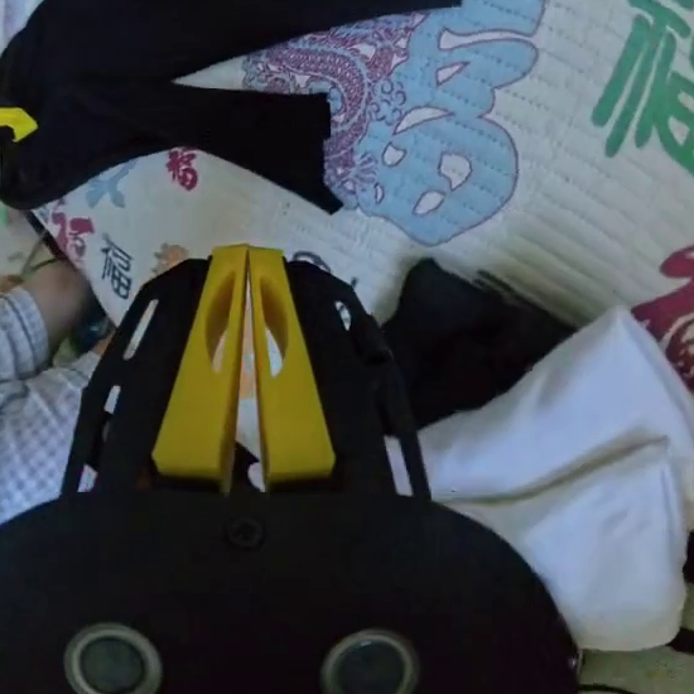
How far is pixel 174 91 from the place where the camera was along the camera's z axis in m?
0.214

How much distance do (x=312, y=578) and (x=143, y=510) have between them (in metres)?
0.028

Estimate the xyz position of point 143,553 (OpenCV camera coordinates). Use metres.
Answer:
(-0.028, 0.033, 0.044)

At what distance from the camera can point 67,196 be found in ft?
1.271

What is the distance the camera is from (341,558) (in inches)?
2.04

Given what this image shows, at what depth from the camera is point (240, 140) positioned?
224 millimetres

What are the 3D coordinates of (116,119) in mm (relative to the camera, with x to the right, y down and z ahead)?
(-220, -220, 251)

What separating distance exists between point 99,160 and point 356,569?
44.0cm

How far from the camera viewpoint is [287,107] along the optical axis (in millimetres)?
197

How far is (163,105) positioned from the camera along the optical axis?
0.224 metres

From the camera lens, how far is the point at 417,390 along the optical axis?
0.767ft

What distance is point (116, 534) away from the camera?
4.5 centimetres

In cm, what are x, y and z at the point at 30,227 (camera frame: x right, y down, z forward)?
(-182.0, -62.1, 144.5)

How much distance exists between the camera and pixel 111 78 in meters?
0.216
